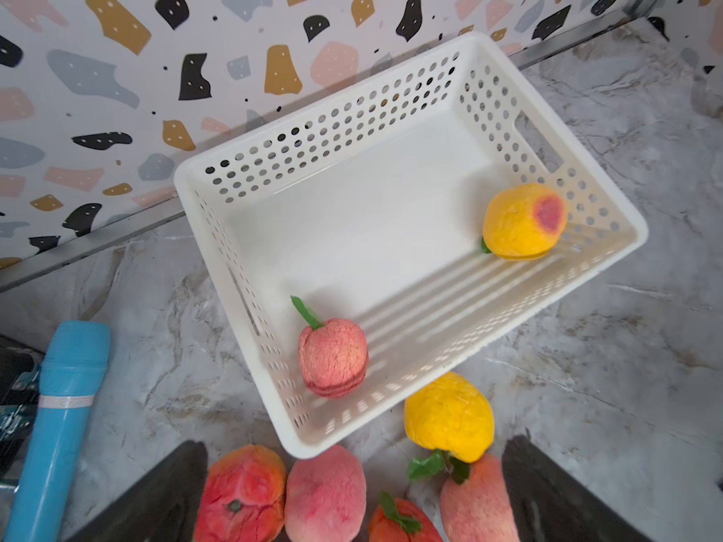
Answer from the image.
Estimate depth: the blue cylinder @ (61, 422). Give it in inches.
9.6
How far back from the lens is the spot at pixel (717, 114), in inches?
16.2
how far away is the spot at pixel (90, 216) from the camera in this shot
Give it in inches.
13.2
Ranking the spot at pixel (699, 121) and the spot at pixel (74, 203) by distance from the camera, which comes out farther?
spot at pixel (699, 121)
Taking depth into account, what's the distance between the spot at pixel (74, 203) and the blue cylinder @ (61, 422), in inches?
8.0
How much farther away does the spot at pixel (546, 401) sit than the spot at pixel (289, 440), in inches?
3.6
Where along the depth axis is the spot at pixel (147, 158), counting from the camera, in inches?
12.4
